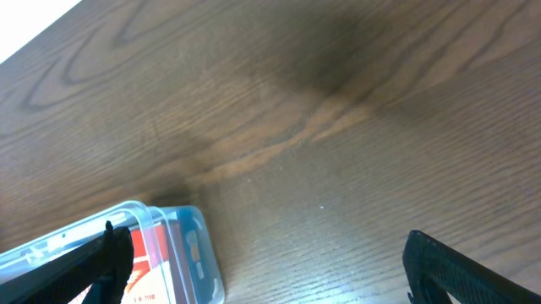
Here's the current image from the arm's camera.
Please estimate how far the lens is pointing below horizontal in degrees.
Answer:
Approximately 71 degrees
